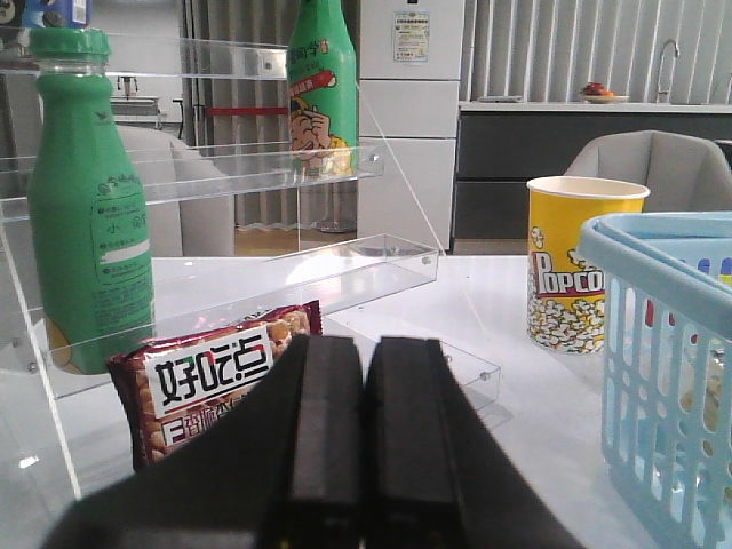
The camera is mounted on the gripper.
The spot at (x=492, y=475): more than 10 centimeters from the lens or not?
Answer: No
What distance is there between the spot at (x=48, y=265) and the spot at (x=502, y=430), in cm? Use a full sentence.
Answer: distance from the spot at (x=48, y=265) to the spot at (x=502, y=430) is roughly 36.3 centimeters
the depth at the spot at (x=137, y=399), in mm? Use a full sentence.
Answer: Relative to the camera, the spot at (x=137, y=399) sits at a depth of 320 millimeters.
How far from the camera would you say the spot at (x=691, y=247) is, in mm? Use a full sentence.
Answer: Relative to the camera, the spot at (x=691, y=247) sits at a depth of 420 millimeters.
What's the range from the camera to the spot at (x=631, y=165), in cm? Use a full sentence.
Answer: The camera sees the spot at (x=631, y=165) at a depth of 167.0 centimeters.
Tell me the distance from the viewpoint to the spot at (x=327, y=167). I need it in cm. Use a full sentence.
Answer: Measured from the camera, the spot at (x=327, y=167) is 52.0 centimeters away.
